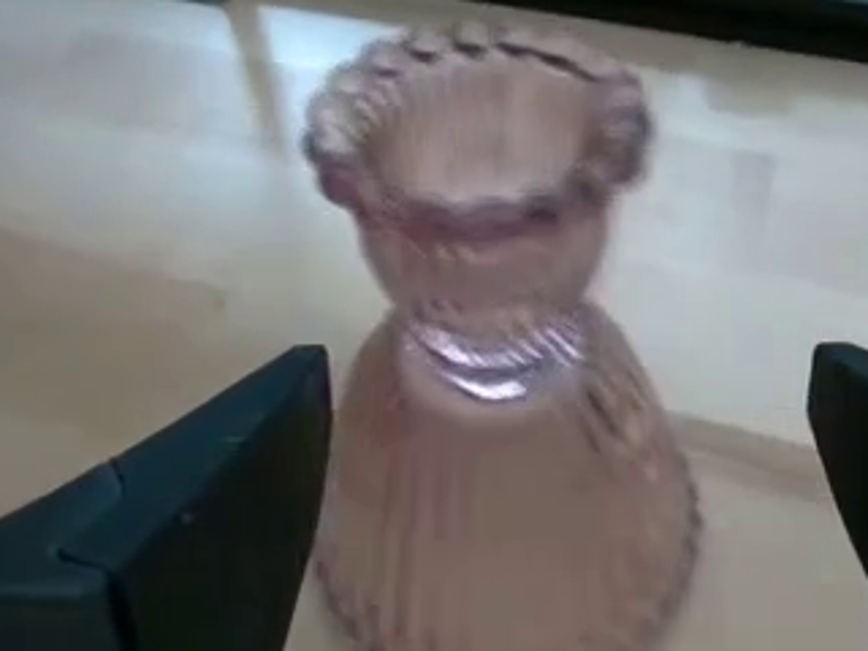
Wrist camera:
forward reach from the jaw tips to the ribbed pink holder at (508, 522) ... 1.3 centimetres
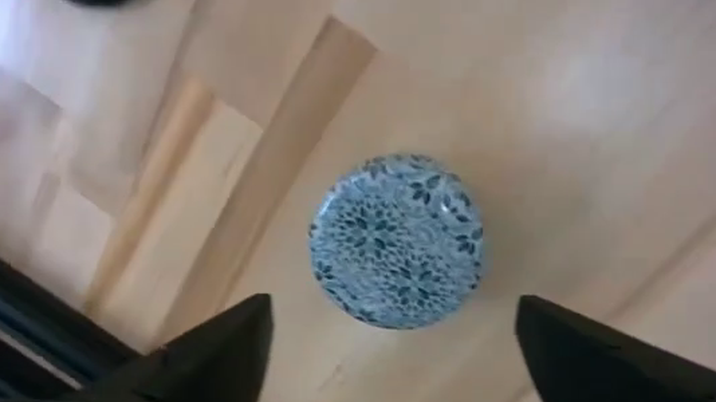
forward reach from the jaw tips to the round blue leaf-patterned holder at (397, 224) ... 4.2 centimetres
